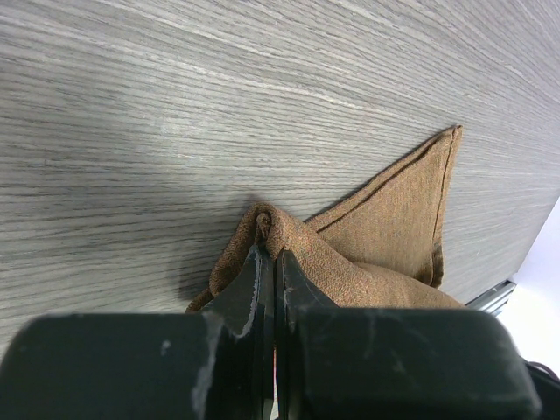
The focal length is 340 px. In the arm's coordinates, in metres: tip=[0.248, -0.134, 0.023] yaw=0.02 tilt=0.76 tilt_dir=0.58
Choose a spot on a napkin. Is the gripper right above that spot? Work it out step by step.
Napkin: pixel (384, 235)
Where the gripper would land: (254, 240)
Error right in the image ≈ 0.106 m
Error up in the image ≈ -0.039 m
Image right, in the arm's axes = (cos(yaw), sin(yaw)) = (cos(0.02), sin(0.02)) = (1.000, 0.020)
Image up, in the arm's axes = (-sin(yaw), cos(yaw)) = (-0.020, 1.000)
Move = error right × image right + error up × image up = 0.106 × (1.000, 0.020) + (-0.039) × (-0.020, 1.000) = (0.107, -0.037) m
Goal = tip + move = (0.248, -0.134) + (0.107, -0.037) = (0.355, -0.171) m
Distance to move = √(0.107² + (-0.037)²) = 0.113 m
Lined up (within 0.02 m)? 0.113 ≥ 0.02, so no
